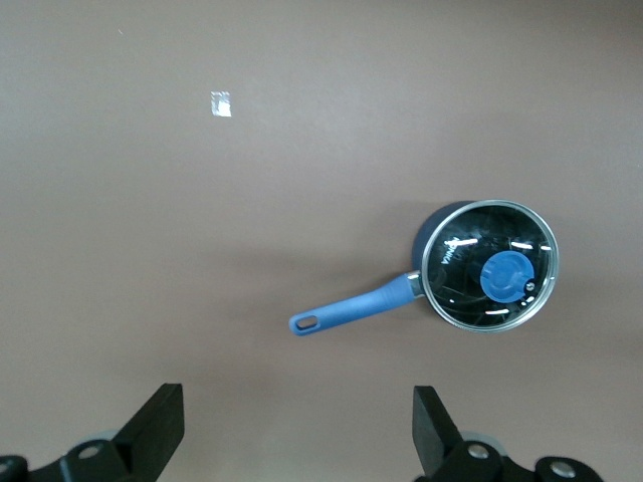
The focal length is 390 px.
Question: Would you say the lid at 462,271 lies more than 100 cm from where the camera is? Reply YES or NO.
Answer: NO

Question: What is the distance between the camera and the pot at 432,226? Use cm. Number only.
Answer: 50.0

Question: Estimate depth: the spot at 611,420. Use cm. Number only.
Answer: 61.4

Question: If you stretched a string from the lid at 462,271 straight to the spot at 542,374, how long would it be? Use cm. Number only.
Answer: 27.1

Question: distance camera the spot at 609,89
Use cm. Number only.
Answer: 52.8

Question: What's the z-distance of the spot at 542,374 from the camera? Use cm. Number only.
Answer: 60.1

